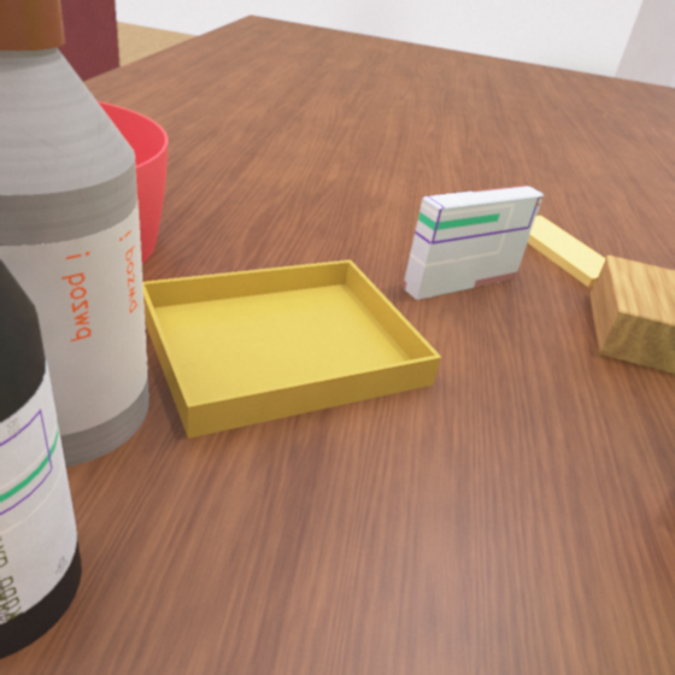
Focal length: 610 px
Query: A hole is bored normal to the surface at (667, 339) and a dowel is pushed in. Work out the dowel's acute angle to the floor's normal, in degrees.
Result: Roughly 90°
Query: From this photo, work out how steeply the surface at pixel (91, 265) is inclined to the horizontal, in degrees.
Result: Roughly 90°
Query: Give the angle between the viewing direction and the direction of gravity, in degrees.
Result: Roughly 56°
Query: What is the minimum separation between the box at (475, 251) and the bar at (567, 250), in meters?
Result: Roughly 0.045 m
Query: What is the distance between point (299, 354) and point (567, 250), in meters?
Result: Roughly 0.221 m
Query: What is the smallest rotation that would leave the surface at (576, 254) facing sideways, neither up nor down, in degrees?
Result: Roughly 90°
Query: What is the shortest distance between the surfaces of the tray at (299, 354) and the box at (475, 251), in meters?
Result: Roughly 0.030 m
